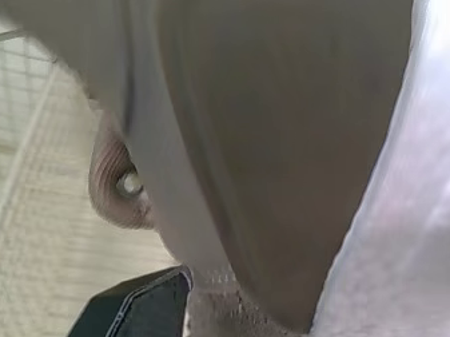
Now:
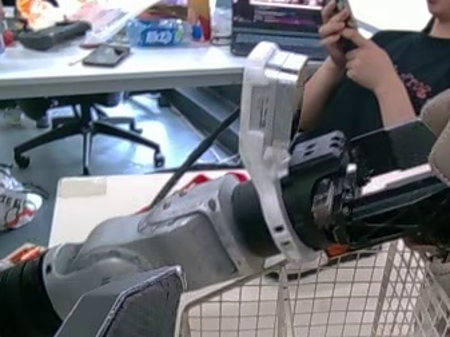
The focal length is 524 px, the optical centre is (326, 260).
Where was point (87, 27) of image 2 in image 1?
out of view
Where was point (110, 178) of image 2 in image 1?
out of view
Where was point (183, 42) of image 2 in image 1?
out of view
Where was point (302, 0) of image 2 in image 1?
out of view
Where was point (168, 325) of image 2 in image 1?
on the gripper
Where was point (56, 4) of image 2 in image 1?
out of view
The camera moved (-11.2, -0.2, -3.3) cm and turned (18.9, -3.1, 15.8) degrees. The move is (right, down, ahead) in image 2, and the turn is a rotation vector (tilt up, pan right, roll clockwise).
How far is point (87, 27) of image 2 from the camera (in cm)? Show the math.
In image 1: out of view, so can't triangulate
Depth by eye ≈ 137.1 cm
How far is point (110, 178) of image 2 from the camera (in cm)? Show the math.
In image 1: out of view, so can't triangulate
Depth by eye ≈ 73.1 cm
